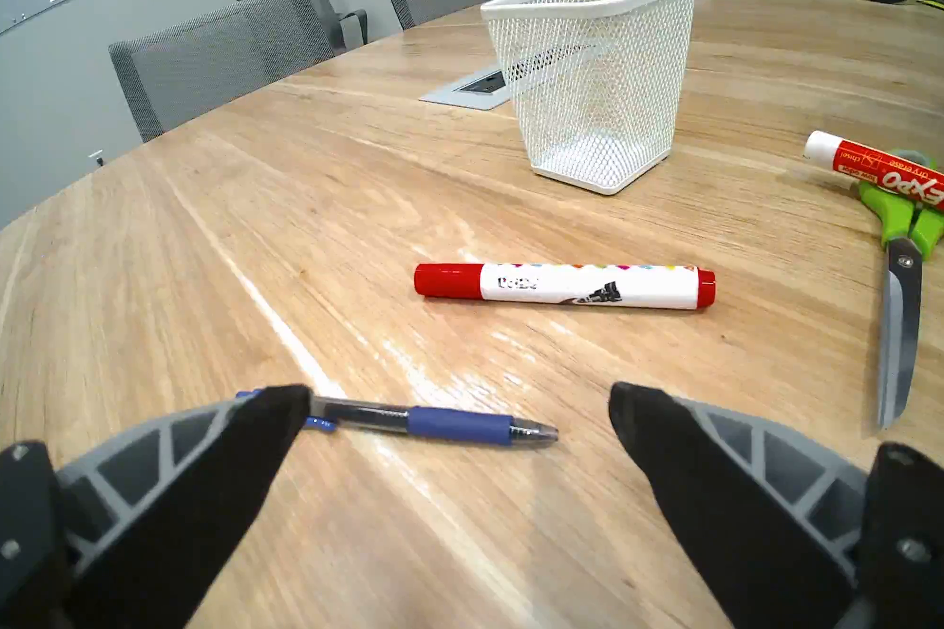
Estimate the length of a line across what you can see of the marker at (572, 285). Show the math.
True size: about 13.5 cm
Endpoints: (414, 283), (714, 287)
Apparent size = sqrt((714 - 414)^2 + (287 - 283)^2) = 300 px
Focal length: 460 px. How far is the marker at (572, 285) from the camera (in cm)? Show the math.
Depth = focal length * true size / apparent size = 460 * 13.5 / 300 = 20.7 cm
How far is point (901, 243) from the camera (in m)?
0.180
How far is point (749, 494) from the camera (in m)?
0.065
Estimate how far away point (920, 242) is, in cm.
17.9
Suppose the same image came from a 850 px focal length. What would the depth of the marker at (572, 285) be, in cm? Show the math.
Depth = focal length * true size / apparent size = 850 * 13.5 / 300 = 38.2 cm
